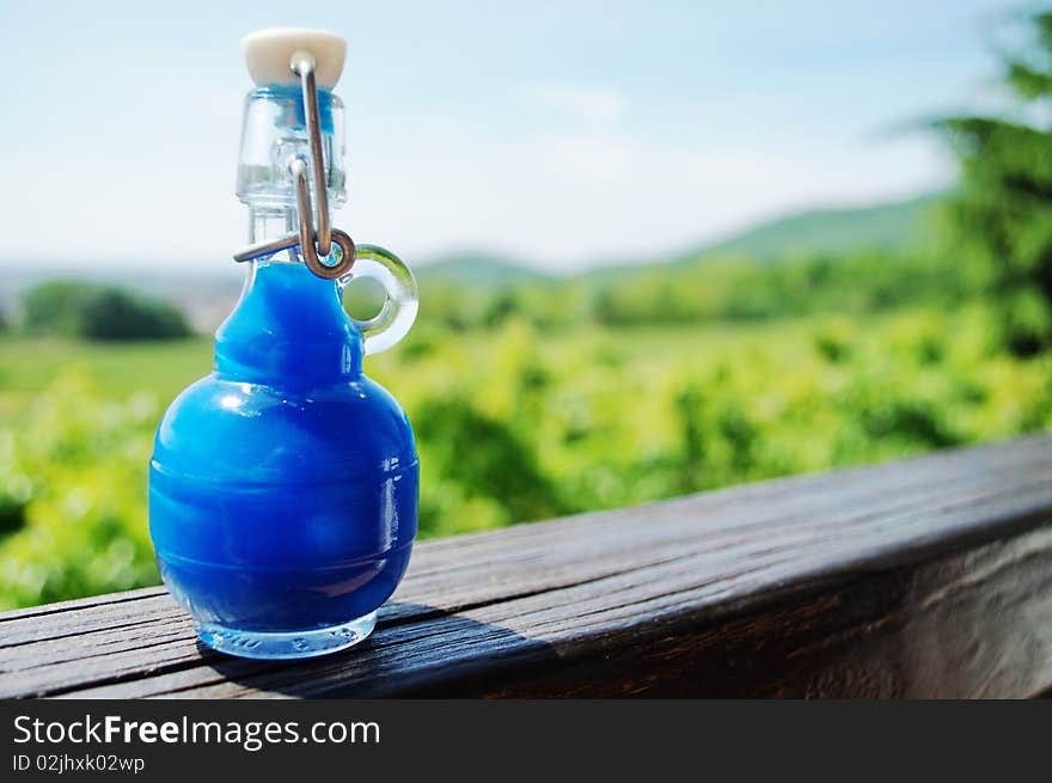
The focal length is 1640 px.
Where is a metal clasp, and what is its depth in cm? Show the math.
Location: (318, 226)
Opposite edges: (306, 52), (318, 276)
Span in the image = √((318 − 306)² + (276 − 52)²) = 224 px
Physical span ≈ 3.8 cm
Depth = focal length × physical span / span in the image = 1640 × 3.8 / 224 = 27.8 cm
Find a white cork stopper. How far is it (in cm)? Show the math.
Location: (281, 53)
Opposite edges: (242, 53), (346, 56)
Span in the image = √((346 − 242)² + (56 − 53)²) = 104 px
Physical span ≈ 1.8 cm
Depth = focal length × physical span / span in the image = 1640 × 1.8 / 104 = 28.4 cm
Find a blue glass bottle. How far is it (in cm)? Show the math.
Location: (288, 434)
Opposite edges: (279, 654), (298, 95)
Span in the image = √((298 − 279)² + (654 − 95)²) = 559 px
Physical span ≈ 9.6 cm
Depth = focal length × physical span / span in the image = 1640 × 9.6 / 559 = 28.2 cm
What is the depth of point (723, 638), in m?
0.324
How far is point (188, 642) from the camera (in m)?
0.299
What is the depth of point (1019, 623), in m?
0.392
